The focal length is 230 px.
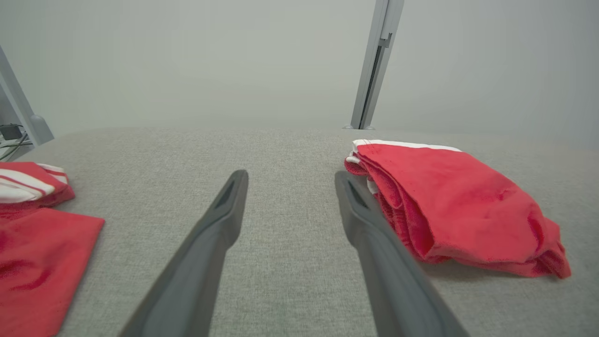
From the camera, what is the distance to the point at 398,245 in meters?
0.067

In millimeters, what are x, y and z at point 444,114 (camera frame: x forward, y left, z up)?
(715, -462, 151)

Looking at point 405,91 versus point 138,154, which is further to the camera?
point 405,91

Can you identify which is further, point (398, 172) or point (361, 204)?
point (398, 172)

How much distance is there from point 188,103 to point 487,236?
0.715m

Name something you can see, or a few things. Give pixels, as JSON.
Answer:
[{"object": "frame leg", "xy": [19, 113]}]

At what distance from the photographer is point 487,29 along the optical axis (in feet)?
1.904

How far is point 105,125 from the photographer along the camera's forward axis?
0.694 meters

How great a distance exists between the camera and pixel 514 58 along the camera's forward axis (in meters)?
0.622

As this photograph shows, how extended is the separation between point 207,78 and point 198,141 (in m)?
0.361

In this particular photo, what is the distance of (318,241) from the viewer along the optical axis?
0.196 m

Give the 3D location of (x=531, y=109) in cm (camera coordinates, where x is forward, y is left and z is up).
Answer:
(70.7, -75.6, 17.2)

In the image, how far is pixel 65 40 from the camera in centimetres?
55.2

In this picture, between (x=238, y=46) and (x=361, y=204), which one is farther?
(x=238, y=46)

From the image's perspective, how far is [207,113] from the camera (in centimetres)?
68.2

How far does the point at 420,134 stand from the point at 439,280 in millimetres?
292

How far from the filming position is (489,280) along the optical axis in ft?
0.573

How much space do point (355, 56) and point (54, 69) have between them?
0.825 metres
